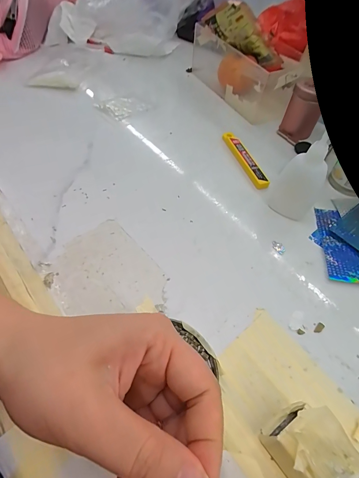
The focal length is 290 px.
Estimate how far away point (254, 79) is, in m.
0.40
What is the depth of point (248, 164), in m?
0.35
